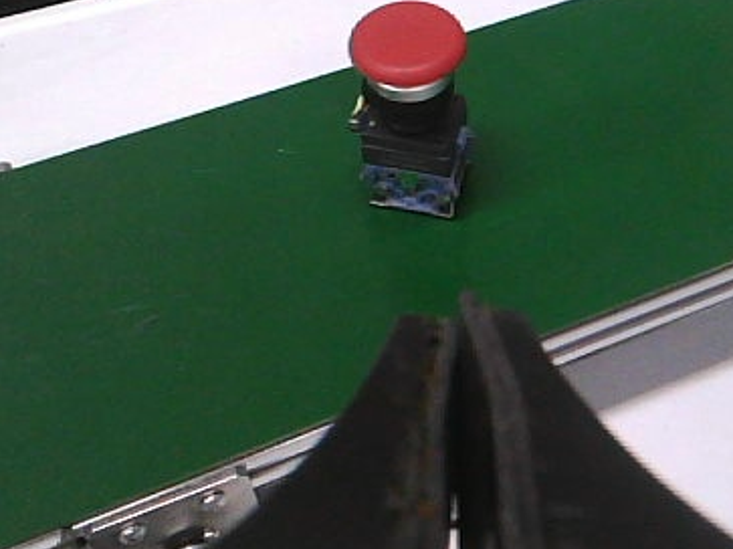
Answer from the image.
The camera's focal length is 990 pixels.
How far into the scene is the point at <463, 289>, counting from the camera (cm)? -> 34.1 cm.
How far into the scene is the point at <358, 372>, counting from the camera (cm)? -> 32.8 cm.
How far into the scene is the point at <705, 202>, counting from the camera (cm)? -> 34.9 cm.
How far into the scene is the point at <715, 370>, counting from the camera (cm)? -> 38.7 cm.
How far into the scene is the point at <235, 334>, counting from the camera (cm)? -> 34.1 cm.
